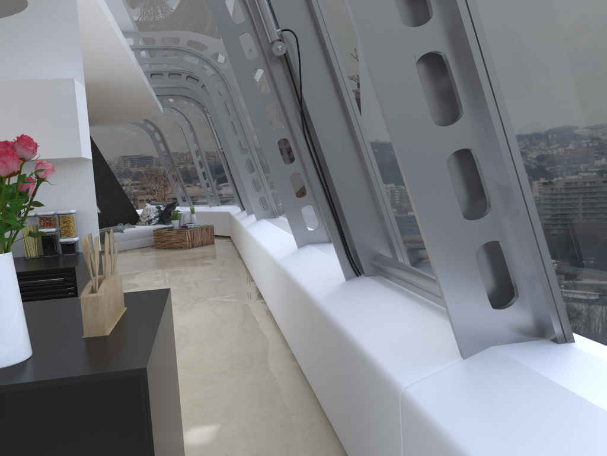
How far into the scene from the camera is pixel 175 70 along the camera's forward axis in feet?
29.2

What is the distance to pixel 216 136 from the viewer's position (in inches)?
415

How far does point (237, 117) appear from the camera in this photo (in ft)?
25.2

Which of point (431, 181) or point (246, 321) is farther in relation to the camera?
point (246, 321)

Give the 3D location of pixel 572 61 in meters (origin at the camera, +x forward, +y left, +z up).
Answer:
(1.17, -0.60, 0.37)

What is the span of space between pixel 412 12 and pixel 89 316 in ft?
4.36

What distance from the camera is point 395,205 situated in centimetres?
265

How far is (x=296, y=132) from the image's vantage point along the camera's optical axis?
9.28 feet

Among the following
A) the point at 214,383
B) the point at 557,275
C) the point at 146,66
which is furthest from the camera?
the point at 146,66

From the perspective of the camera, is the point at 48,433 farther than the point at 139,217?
No

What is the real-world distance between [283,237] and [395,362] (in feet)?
12.0

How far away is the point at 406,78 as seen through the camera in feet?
4.97

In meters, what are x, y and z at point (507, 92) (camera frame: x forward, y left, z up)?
(1.44, -0.56, 0.37)

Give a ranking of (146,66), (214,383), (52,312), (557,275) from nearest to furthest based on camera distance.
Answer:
(557,275)
(52,312)
(214,383)
(146,66)

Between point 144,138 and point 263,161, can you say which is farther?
point 144,138

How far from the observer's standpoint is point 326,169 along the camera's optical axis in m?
2.87

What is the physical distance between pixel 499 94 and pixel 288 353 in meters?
2.85

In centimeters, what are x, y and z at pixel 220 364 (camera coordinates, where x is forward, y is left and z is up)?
(377, 59, -98)

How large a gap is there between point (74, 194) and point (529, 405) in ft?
11.2

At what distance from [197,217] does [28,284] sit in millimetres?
10463

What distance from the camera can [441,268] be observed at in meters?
1.58

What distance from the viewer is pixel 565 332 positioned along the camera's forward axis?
5.25ft

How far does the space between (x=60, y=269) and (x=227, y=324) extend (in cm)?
202
